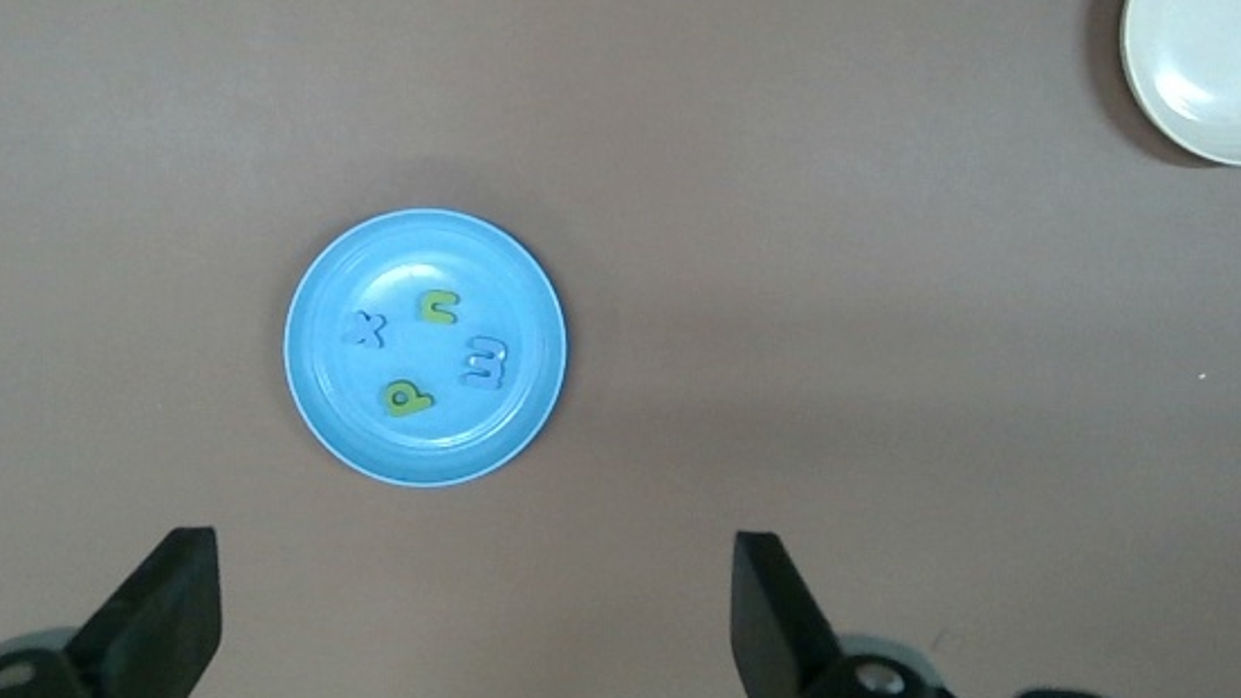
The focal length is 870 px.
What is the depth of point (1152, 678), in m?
0.683
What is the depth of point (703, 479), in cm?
65.8
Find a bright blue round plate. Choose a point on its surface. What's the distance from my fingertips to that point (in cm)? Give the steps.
Where the fingertips would meet: pixel (475, 580), depth ≈ 16.4 cm
Bright blue round plate: pixel (425, 337), depth ≈ 63.8 cm
Ahead = object depth - fingertip depth = 63.8 - 16.4 = 47.4 cm
Right of the fingertips ≈ -6.6 cm
Down from the fingertips ≈ 0.1 cm
Straight-line distance = √(ahead² + right² + down²) = √(47.4² + (-6.6)² + 0.1²) = 47.9 cm
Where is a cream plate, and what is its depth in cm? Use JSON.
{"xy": [1183, 5], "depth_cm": 64.5}
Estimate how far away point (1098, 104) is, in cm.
65.8
